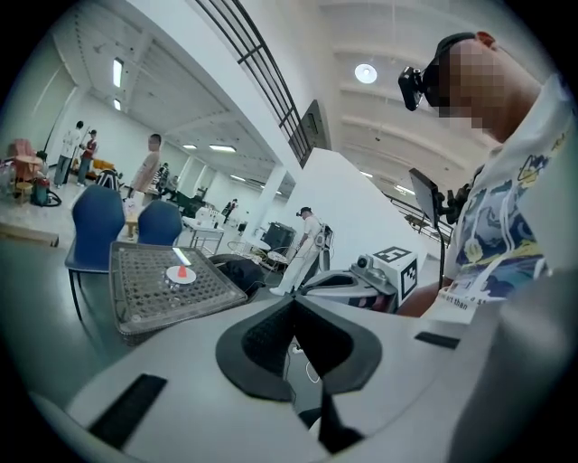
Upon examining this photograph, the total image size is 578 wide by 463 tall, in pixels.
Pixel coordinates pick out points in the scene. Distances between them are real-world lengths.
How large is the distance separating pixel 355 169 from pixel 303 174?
145.5 centimetres

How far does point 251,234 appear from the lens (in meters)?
3.123

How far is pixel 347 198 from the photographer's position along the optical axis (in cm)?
333.5

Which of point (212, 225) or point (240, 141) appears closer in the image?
point (212, 225)

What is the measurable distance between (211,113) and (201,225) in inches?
94.31

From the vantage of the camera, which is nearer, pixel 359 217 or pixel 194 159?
pixel 359 217

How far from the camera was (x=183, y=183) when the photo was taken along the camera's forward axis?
515.5cm

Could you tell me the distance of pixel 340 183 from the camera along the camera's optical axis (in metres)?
3.441

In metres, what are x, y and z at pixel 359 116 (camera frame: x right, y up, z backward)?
(2.548, 4.179, -3.893)

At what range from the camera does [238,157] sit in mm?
4257

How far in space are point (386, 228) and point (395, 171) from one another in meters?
4.669

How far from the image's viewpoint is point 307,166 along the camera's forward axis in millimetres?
3833

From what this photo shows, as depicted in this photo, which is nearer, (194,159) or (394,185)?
(194,159)

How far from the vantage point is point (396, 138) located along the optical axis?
12.621 feet

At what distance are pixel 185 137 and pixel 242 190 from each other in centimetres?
340.2

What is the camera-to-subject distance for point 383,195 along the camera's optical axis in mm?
3015

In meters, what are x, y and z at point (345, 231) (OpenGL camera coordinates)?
(1.336, -0.051, -3.227)

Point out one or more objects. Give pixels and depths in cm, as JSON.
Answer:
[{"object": "slice", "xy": [182, 270], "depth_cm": 58.2}]
